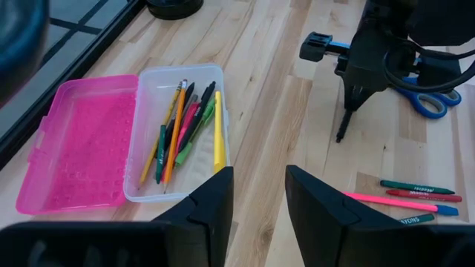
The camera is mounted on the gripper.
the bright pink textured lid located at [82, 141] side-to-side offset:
Left 0.251 meters
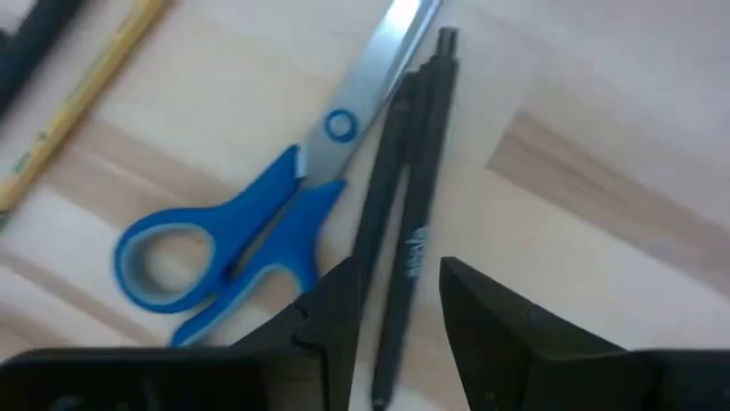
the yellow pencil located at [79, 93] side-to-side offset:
Left 0.123 meters
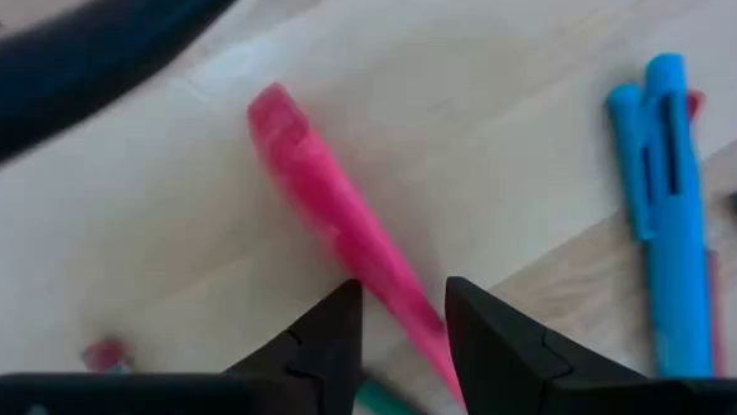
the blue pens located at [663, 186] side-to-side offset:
Right 0.071 meters
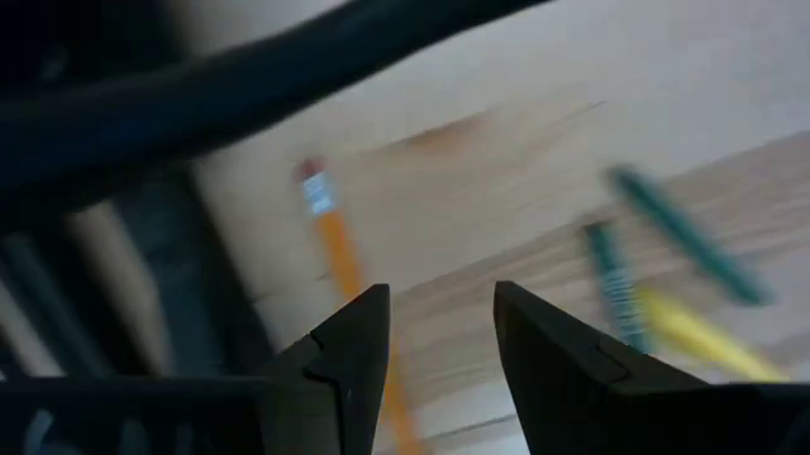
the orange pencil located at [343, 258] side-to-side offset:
Left 0.036 meters
